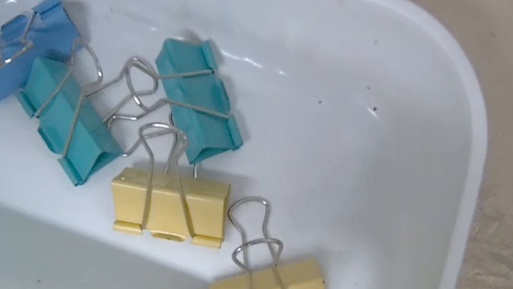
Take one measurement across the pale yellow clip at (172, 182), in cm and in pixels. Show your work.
Real span ≈ 5.2 cm
Edge pixels: (120, 174), (229, 192)
Span in pixels = √((229 - 120)² + (192 - 174)²) = 110 px
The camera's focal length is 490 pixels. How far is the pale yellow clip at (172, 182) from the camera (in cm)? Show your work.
Depth = focal length · real span / span in pixels = 490 · 5.2 / 110 = 23.2 cm
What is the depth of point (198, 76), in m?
0.234
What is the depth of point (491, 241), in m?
0.237
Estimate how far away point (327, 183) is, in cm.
23.8
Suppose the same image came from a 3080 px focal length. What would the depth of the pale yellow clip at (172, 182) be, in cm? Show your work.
Depth = focal length · real span / span in pixels = 3080 · 5.2 / 110 = 145.6 cm
